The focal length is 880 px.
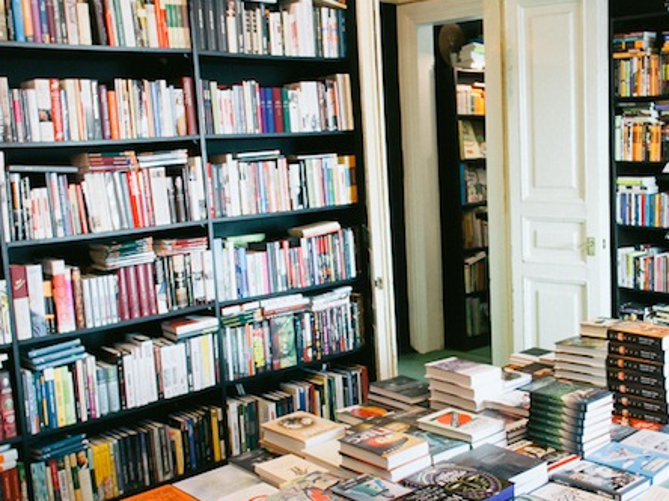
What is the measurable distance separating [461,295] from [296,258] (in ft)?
10.4

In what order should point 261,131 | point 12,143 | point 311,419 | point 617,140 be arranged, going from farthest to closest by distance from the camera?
point 617,140 > point 261,131 > point 12,143 > point 311,419

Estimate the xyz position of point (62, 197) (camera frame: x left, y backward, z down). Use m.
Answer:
(1.03, -3.55, -0.20)

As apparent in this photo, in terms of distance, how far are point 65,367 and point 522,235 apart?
9.36ft

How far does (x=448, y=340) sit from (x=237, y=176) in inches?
145

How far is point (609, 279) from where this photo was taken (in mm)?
4911

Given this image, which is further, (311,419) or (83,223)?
(83,223)

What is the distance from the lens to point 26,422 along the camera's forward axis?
3.47m

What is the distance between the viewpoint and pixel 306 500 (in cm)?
227

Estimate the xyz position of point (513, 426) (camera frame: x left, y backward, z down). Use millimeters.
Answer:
(-546, -2609, 538)

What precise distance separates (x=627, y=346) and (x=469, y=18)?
14.2ft

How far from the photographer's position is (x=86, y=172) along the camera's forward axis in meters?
3.64

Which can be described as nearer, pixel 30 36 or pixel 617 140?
pixel 30 36

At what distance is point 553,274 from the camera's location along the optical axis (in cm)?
514

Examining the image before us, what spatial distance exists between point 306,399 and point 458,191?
10.9 feet

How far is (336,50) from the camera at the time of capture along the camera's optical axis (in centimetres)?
426

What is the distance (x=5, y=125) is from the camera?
3.41 m

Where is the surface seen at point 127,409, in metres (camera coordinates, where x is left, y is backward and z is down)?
(0.84, -3.74, 0.66)

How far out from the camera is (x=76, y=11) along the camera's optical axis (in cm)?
356

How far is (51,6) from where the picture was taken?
3.51 metres

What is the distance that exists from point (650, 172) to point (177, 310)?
116 inches

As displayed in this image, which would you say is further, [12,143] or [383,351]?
[383,351]

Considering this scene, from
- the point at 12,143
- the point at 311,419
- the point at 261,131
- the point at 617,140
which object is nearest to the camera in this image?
the point at 311,419
